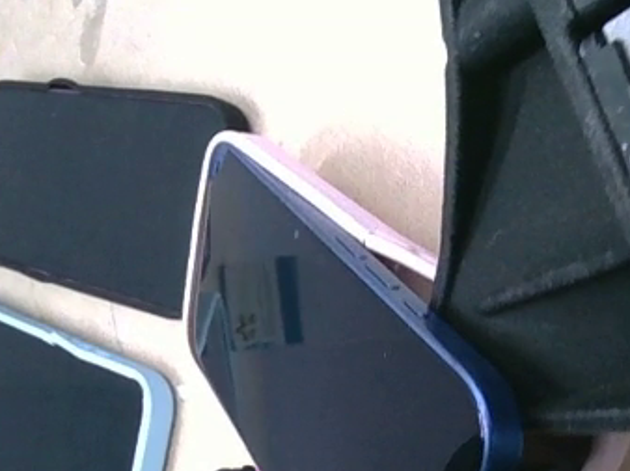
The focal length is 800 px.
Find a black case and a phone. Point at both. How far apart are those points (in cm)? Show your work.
Black case: pixel (136, 265), depth ≈ 27.7 cm
Phone: pixel (371, 412), depth ≈ 15.5 cm
Difference across the image ≈ 9.9 cm
Depth difference = 27.7 - 15.5 = 12.2 cm
Total distance = √(difference across the image² + depth difference²) = √(9.9² + 12.2²) = 15.7 cm
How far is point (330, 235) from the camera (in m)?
0.17
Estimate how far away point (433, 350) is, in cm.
13.7
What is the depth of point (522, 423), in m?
0.13
